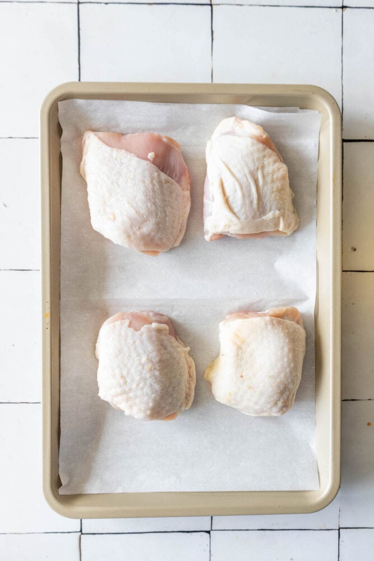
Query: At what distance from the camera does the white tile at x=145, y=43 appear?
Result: 619 millimeters
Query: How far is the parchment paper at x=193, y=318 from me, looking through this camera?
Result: 606 millimeters
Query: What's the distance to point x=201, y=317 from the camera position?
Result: 607 millimeters
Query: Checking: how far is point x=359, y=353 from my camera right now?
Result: 632 millimeters
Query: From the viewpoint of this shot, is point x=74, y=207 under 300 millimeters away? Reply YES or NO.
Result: NO
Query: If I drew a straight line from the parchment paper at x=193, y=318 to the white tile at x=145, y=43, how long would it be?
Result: 226 millimeters
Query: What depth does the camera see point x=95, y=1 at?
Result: 617 millimeters
